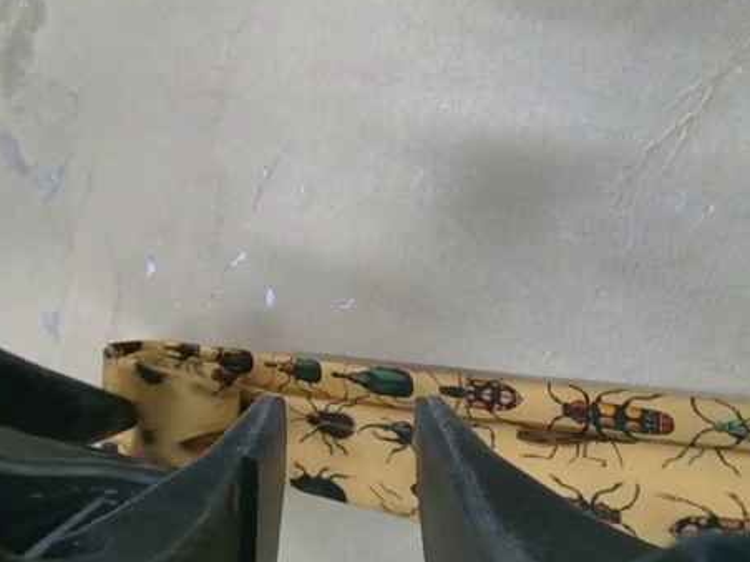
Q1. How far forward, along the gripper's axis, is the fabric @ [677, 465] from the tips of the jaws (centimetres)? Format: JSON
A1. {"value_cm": 0.9}

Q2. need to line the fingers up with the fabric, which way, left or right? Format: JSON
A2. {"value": "right"}

